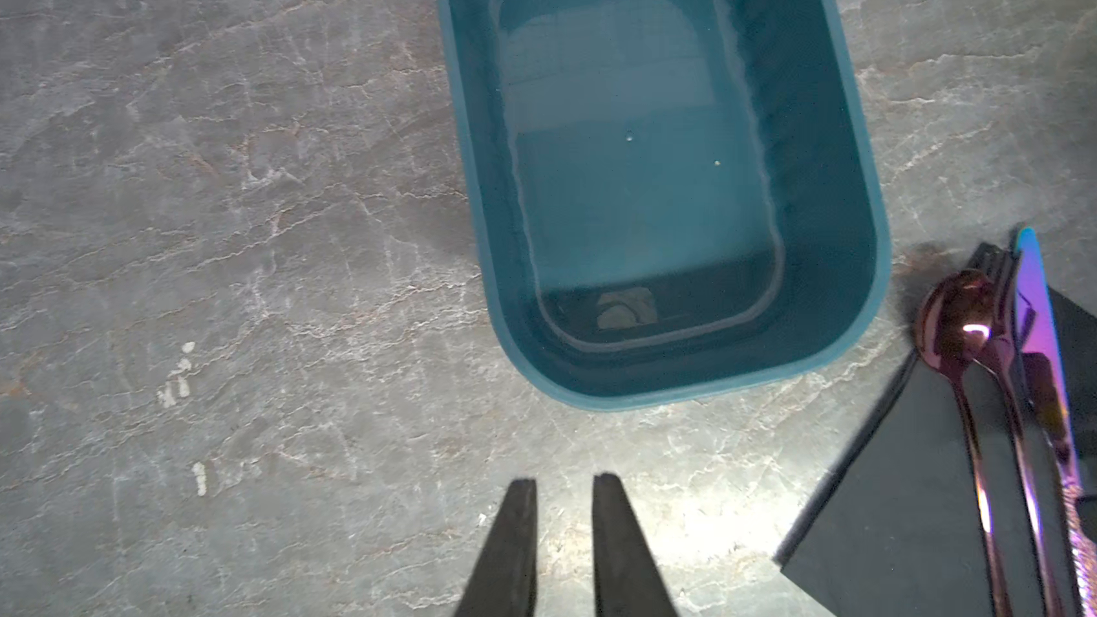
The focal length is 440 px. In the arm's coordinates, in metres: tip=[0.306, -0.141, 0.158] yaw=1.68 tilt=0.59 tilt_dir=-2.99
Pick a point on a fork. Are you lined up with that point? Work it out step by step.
Fork: pixel (999, 264)
Where the gripper would land: (560, 390)
Error right in the image ≈ 0.233 m
Error up in the image ≈ 0.061 m
Image right, in the arm's axes = (cos(yaw), sin(yaw)) = (cos(1.68), sin(1.68)) = (-0.109, 0.994)
Image up, in the arm's axes = (-sin(yaw), cos(yaw)) = (-0.994, -0.109)
Move = error right × image right + error up × image up = 0.233 × (-0.109, 0.994) + 0.061 × (-0.994, -0.109) = (-0.086, 0.225) m
Goal = tip + move = (0.306, -0.141) + (-0.086, 0.225) = (0.220, 0.084) m
Length of the move = √((-0.086)² + 0.225²) = 0.241 m
Lined up (within 0.02 m)? 0.241 ≥ 0.02, so no
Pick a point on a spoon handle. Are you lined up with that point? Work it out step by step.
Spoon handle: pixel (1003, 606)
Where the gripper would land: (560, 390)
Error right in the image ≈ 0.224 m
Error up in the image ≈ -0.101 m
Image right, in the arm's axes = (cos(yaw), sin(yaw)) = (cos(1.68), sin(1.68)) = (-0.109, 0.994)
Image up, in the arm's axes = (-sin(yaw), cos(yaw)) = (-0.994, -0.109)
Move = error right × image right + error up × image up = 0.224 × (-0.109, 0.994) + (-0.101) × (-0.994, -0.109) = (0.076, 0.234) m
Goal = tip + move = (0.306, -0.141) + (0.076, 0.234) = (0.382, 0.093) m
Length of the move = √(0.076² + 0.234²) = 0.246 m
Lined up (within 0.02 m)? 0.246 ≥ 0.02, so no
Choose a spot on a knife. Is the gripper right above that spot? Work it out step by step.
Knife: pixel (1033, 309)
Where the gripper would land: (560, 390)
Error right in the image ≈ 0.251 m
Error up in the image ≈ 0.039 m
Image right, in the arm's axes = (cos(yaw), sin(yaw)) = (cos(1.68), sin(1.68)) = (-0.109, 0.994)
Image up, in the arm's axes = (-sin(yaw), cos(yaw)) = (-0.994, -0.109)
Move = error right × image right + error up × image up = 0.251 × (-0.109, 0.994) + 0.039 × (-0.994, -0.109) = (-0.066, 0.245) m
Goal = tip + move = (0.306, -0.141) + (-0.066, 0.245) = (0.240, 0.104) m
Length of the move = √((-0.066)² + 0.245²) = 0.254 m
Lined up (within 0.02 m)? 0.254 ≥ 0.02, so no
